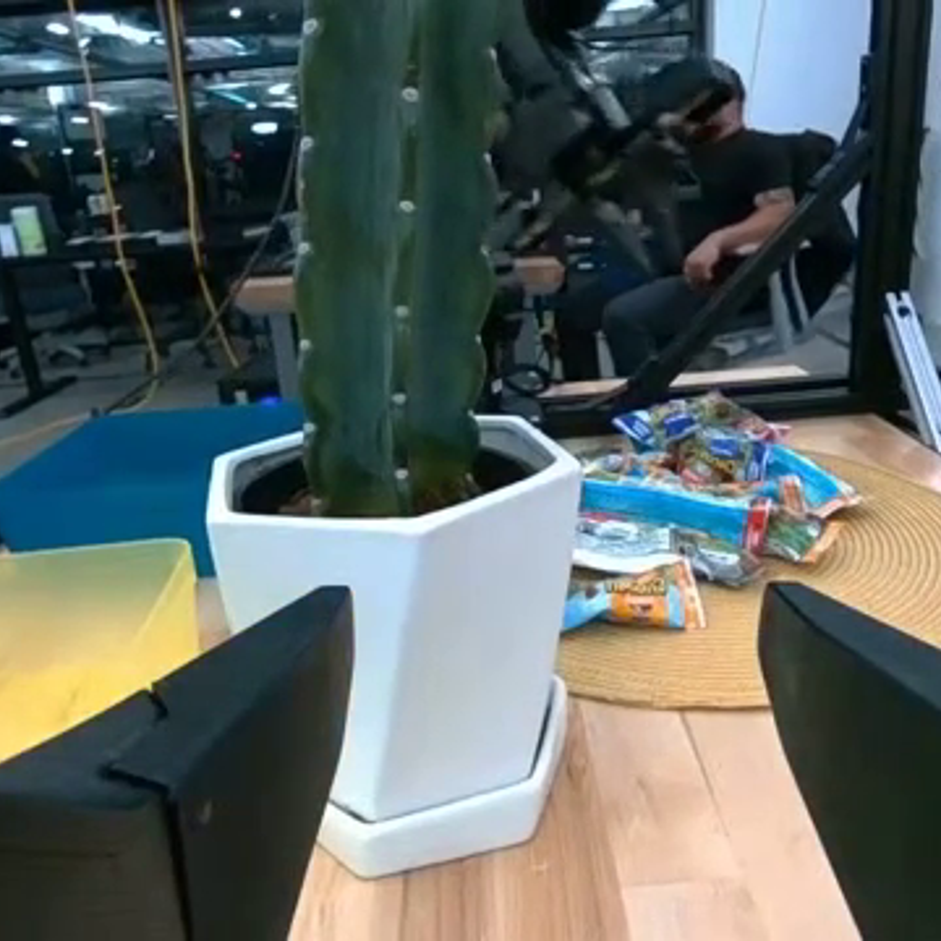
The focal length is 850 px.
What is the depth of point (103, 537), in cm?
55.1
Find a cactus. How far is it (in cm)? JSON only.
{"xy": [396, 53], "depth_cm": 24.9}
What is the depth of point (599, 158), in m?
0.55
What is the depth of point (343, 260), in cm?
27.4
